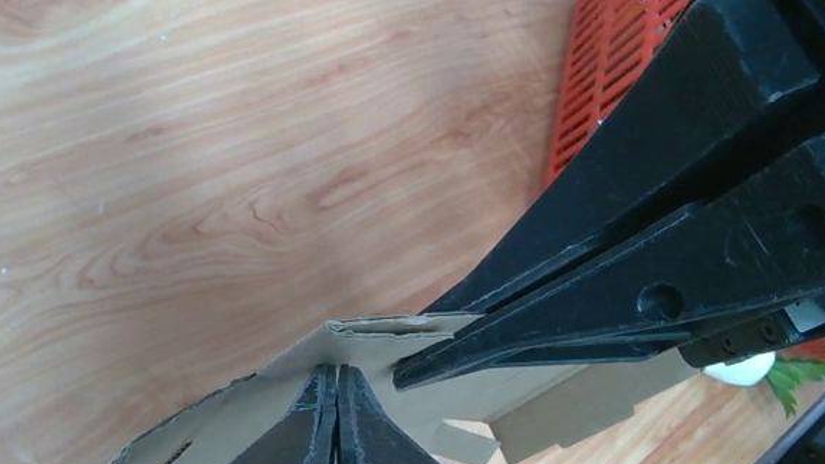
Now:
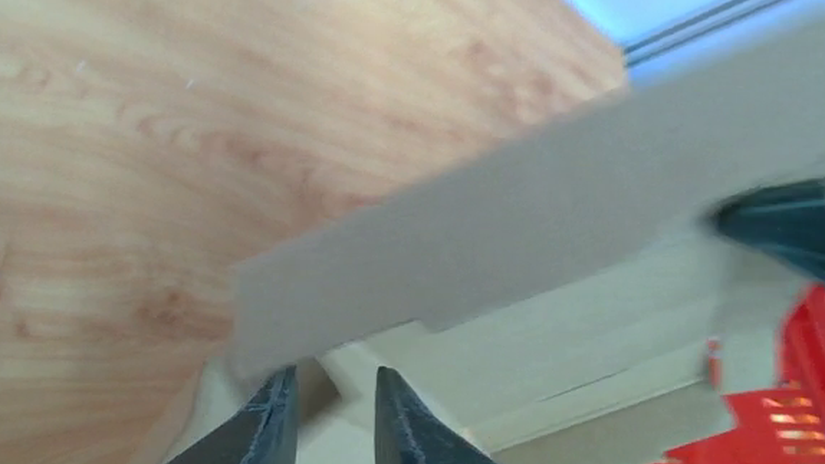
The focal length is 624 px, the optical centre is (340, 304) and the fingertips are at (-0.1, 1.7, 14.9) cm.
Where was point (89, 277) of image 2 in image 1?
[110, 438]
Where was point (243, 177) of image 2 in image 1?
[195, 257]
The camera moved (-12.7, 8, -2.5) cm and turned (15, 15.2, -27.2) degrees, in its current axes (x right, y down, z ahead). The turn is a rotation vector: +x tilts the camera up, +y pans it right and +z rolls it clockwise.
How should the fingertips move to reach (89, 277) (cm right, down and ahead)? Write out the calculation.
Match in image 1: (110, 438)
Lens distortion: small
With the camera's turn undone = (110, 438) rotated by (-15, -15.2, 27.2) degrees = (-219, 455)
Parallax in x = -219 - 89 = -308 px
Pixels from centre = -219 - 340 = -559 px
Depth = (focal length * move right - pixels from centre * move ahead) / parallax = (624 * (-12.7) - (-559) * (-2.5)) / (-308) = (-7924.8 - 1397.5) / (-308) = -9322.3 / (-308) = 30.3 cm
Right of the camera = (x - centre x) * depth / focal length = (89 - 340) * 30.3 / 624 = -12.2 cm
Down from the camera = (y - centre y) * depth / focal length = (277 - 304) * 30.3 / 624 = -1.3 cm
From the fingertips = (right, down, depth) - fingertips = (-12.2, -1.3, 30.3) - (-0.1, 1.7, 14.9) = (-12.1, -3.0, 15.4) cm
Would the fingertips close on that exact spot? no
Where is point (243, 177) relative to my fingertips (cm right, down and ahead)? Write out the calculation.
Match in image 1: (195, 257)
Lens distortion: small
With the camera's turn undone = (195, 257) rotated by (-15, -15.2, 27.2) degrees = (13, 310)
Parallax in x = 13 - 243 = -230 px
Pixels from centre = 13 - 340 = -327 px
Depth = (focal length * move right - pixels from centre * move ahead) / parallax = (624 * (-12.7) - (-327) * (-2.5)) / (-230) = (-7924.8 - 817.5) / (-230) = -8742.3 / (-230) = 38.0 cm
Right of the camera = (x - centre x) * depth / focal length = (243 - 340) * 38.0 / 624 = -5.9 cm
Down from the camera = (y - centre y) * depth / focal length = (177 - 304) * 38.0 / 624 = -7.7 cm
From the fingertips = (right, down, depth) - fingertips = (-5.9, -7.7, 38.0) - (-0.1, 1.7, 14.9) = (-5.8, -9.4, 23.1) cm
Would the fingertips close on that exact spot? no
